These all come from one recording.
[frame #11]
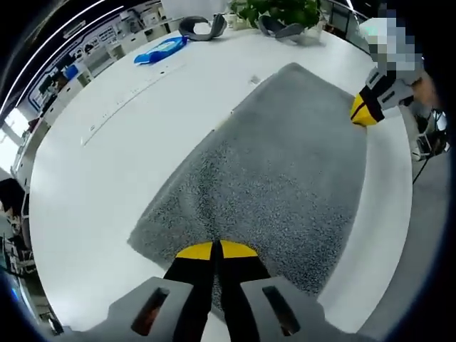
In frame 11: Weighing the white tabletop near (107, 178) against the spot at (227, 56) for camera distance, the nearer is the white tabletop near (107, 178).
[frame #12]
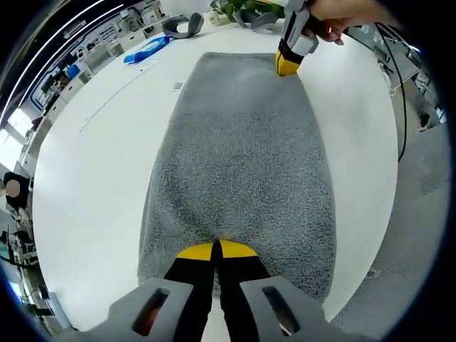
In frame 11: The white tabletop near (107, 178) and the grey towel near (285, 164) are 9 inches apart.
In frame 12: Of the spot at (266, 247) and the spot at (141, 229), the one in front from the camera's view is the spot at (266, 247).
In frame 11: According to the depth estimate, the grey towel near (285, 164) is 5 inches from the camera.
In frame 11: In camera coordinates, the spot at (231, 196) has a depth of 5 inches.
